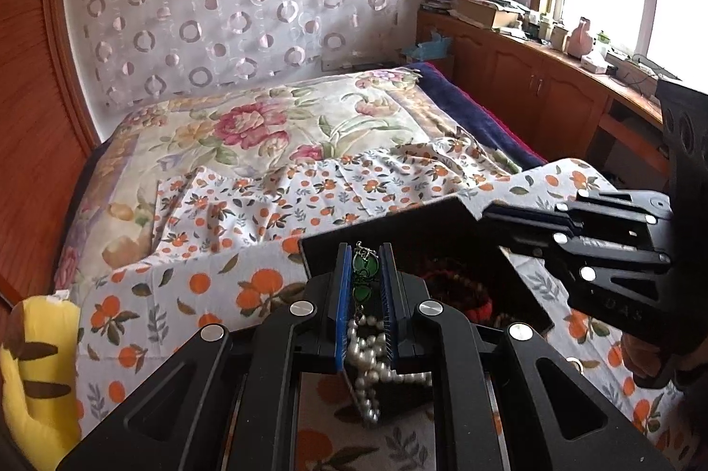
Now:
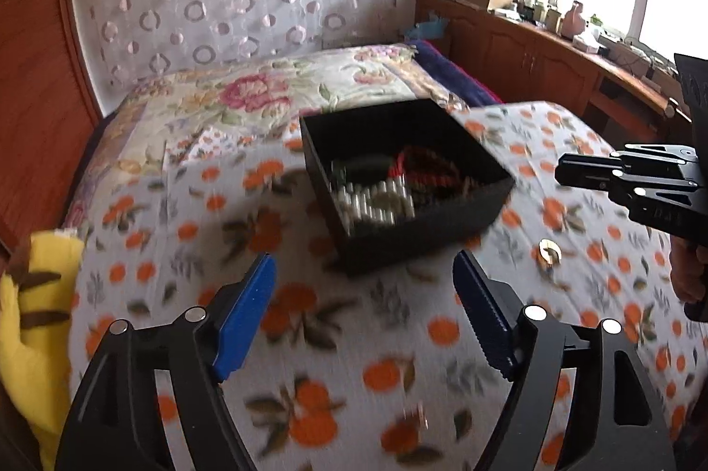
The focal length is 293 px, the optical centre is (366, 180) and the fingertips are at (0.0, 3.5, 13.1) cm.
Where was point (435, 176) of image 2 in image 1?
[461, 305]
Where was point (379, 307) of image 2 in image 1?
[396, 453]
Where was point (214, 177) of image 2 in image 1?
[203, 287]
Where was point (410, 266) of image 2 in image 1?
[429, 411]
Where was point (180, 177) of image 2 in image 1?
[166, 281]
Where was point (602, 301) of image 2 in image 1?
[615, 407]
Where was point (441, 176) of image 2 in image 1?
[470, 308]
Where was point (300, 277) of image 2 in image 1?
[312, 425]
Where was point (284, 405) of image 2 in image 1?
out of view
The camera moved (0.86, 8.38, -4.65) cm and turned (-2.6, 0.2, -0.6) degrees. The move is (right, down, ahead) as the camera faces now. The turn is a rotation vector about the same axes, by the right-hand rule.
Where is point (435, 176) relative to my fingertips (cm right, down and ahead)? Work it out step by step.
In image 1: (461, 305)
Lens distortion: too large to triangulate
Depth ≈ 23.6 cm
Right of the camera ≈ 5.8 cm
Down from the camera ≈ -0.3 cm
Offset = (right, down, depth) - fingertips = (5.8, -0.3, 23.6) - (0.0, 3.5, 13.1) = (5.8, -3.8, 10.5) cm
Between the fingers? no
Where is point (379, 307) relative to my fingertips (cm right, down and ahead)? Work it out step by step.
In image 1: (396, 453)
Lens distortion: too large to triangulate
Depth ≈ 17.7 cm
Right of the camera ≈ 0.9 cm
Down from the camera ≈ 8.3 cm
Offset = (right, down, depth) - fingertips = (0.9, 8.3, 17.7) - (0.0, 3.5, 13.1) = (0.9, 4.8, 4.6) cm
Between the fingers? no
